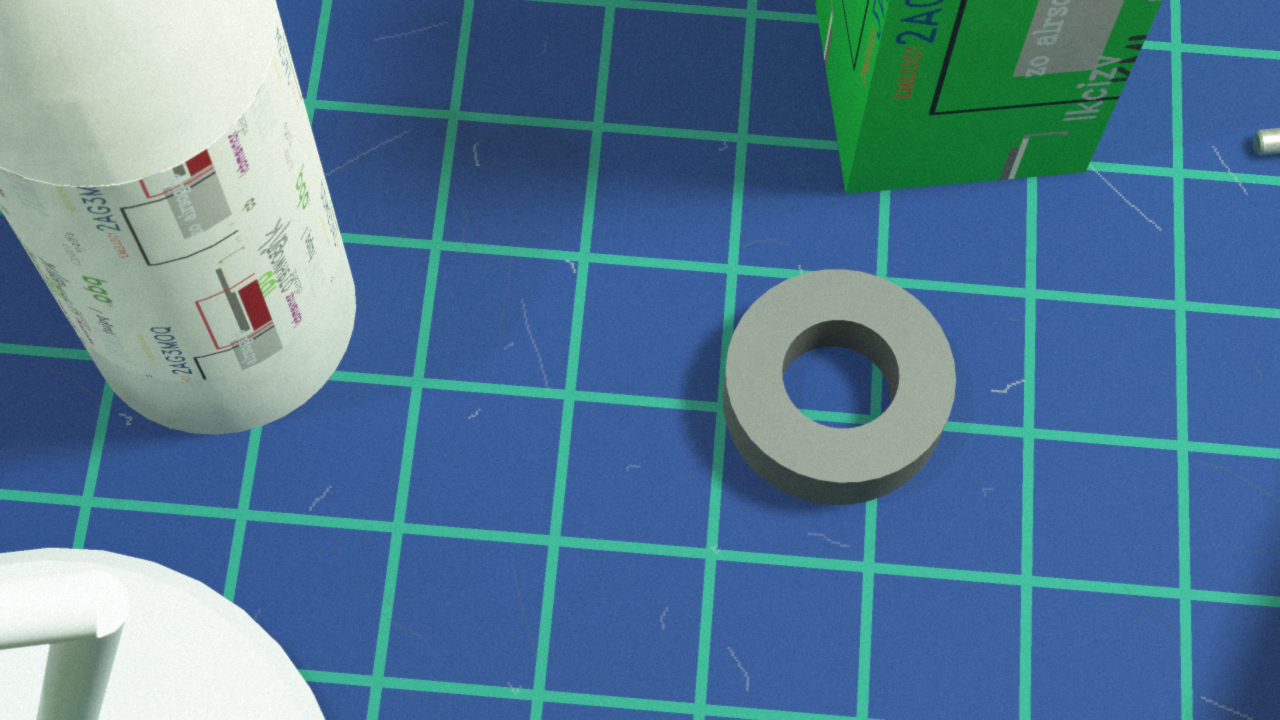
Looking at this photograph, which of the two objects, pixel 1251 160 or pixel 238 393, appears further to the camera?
pixel 1251 160

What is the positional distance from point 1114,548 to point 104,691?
291 millimetres

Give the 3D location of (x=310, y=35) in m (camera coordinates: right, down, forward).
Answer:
(-0.099, -0.098, 0.626)

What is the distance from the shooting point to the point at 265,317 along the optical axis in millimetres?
523

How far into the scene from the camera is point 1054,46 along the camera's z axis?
0.540 meters

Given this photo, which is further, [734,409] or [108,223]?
[734,409]

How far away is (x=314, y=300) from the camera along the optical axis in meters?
0.541

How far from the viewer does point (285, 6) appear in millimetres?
630

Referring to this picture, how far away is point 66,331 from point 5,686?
0.354 ft

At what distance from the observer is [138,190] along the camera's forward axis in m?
0.443

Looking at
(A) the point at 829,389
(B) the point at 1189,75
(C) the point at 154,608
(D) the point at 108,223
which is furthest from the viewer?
(B) the point at 1189,75

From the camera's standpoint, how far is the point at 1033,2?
20.40 inches

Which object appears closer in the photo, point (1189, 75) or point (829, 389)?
point (829, 389)

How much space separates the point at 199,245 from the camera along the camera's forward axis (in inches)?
18.66

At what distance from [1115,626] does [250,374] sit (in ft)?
0.789

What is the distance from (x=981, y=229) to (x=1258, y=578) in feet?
0.412

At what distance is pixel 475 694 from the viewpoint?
21.63 inches

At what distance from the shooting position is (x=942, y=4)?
0.514m

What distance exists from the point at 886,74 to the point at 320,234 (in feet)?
0.502

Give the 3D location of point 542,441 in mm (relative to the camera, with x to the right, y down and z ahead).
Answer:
(-27, 23, 577)

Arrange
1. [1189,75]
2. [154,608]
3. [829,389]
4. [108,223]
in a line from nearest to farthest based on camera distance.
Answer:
[108,223], [154,608], [829,389], [1189,75]

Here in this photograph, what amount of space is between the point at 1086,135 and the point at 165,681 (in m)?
0.293

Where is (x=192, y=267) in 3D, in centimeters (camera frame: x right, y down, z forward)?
(-10.4, -2.1, 48.1)
